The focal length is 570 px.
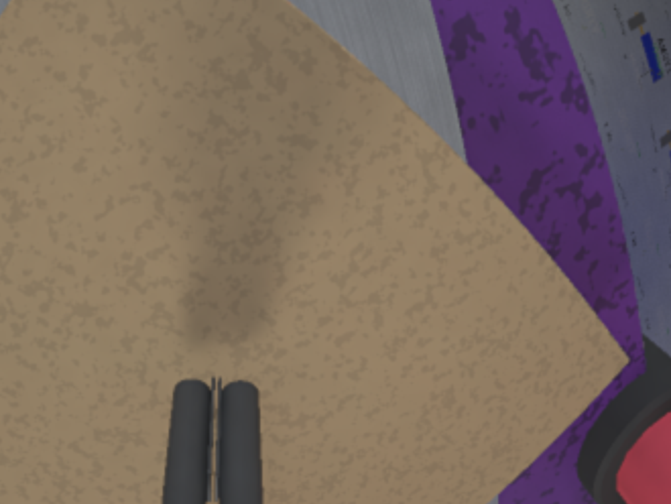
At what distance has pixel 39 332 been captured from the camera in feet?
0.473

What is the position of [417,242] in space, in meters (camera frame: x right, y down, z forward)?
(0.024, -0.003, 0.168)

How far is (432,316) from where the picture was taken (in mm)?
180

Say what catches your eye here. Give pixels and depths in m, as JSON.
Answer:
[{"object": "box", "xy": [200, 246], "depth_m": 0.149}]

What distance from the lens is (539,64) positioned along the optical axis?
0.191 metres

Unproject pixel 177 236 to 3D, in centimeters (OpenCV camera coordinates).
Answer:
(-4.1, -0.4, 14.7)

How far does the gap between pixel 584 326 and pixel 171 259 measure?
0.151 meters

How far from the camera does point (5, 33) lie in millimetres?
114

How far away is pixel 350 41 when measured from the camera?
169 mm

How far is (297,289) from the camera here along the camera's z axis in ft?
0.534

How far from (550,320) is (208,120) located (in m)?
0.135

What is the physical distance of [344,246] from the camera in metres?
0.162

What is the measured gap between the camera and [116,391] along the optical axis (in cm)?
15.8
